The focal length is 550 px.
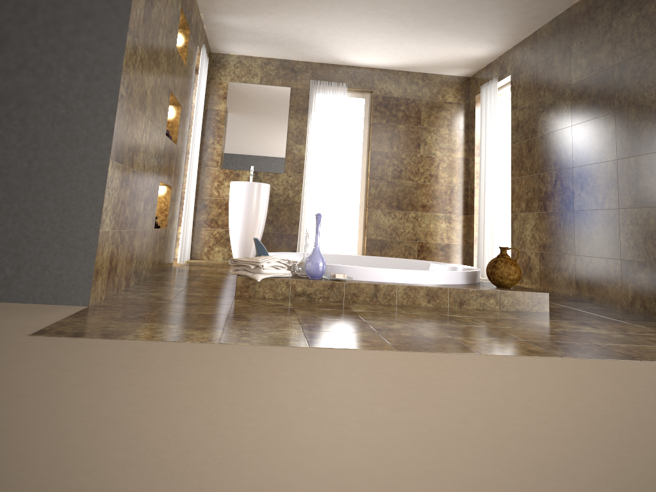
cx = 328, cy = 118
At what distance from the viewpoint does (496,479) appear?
103 centimetres

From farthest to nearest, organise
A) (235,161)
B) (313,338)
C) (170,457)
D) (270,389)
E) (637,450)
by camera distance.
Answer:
(235,161)
(313,338)
(270,389)
(637,450)
(170,457)

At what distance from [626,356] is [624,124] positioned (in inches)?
85.7

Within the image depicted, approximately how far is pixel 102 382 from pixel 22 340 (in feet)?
1.99

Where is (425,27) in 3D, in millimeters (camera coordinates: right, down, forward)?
(985, -922, 5621)

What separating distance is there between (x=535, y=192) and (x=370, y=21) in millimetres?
2292

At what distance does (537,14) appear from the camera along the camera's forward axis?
511cm

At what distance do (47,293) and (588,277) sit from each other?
148 inches

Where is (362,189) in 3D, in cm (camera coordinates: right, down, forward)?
(43, 89, 689)

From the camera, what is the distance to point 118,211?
3055 millimetres

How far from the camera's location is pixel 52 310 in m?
2.50

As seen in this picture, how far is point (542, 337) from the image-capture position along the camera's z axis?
8.58 ft

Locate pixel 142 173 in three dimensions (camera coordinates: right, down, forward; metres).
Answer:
(-1.20, 0.35, 3.59)

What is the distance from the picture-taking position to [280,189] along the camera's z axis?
667 cm

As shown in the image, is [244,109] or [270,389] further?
[244,109]

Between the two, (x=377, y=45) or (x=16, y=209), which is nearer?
(x=16, y=209)

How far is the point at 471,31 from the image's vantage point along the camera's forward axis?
564cm

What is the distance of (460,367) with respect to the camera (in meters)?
1.91

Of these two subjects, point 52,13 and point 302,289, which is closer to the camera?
point 52,13

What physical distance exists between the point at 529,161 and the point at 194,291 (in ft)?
11.4

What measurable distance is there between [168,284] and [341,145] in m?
3.38

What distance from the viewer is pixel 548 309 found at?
356 cm

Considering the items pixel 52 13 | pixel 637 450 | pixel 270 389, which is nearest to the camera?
pixel 637 450
